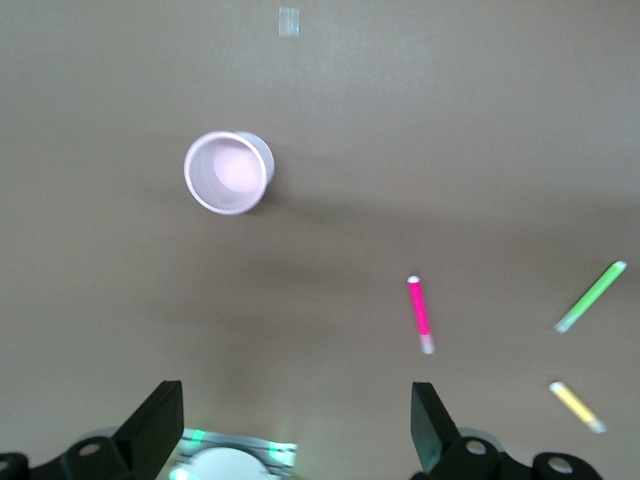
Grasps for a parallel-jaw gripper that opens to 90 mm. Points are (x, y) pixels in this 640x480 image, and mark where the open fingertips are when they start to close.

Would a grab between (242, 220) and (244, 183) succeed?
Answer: Yes

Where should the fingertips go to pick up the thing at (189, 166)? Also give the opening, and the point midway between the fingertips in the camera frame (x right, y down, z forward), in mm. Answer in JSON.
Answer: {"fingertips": [[242, 179], [242, 224]], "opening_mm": 55, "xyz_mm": [-96, -51, 464]}

